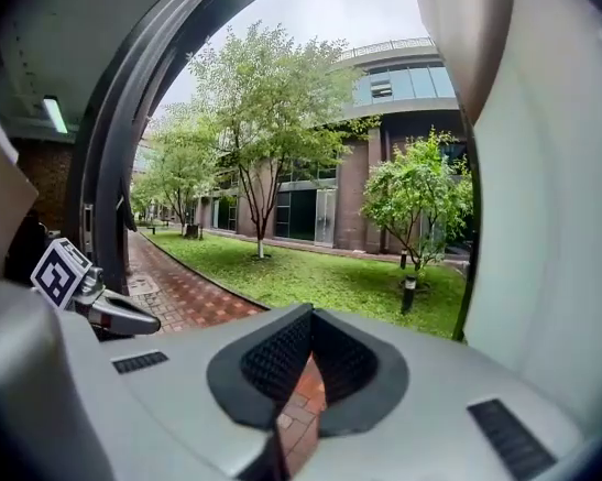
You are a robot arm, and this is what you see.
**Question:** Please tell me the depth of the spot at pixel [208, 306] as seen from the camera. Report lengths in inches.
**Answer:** 82.1 inches

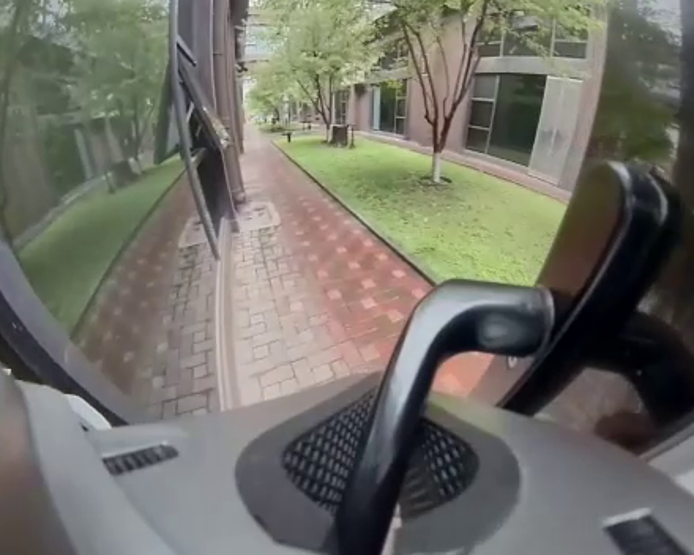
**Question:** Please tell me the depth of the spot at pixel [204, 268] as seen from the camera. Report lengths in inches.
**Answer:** 78.3 inches

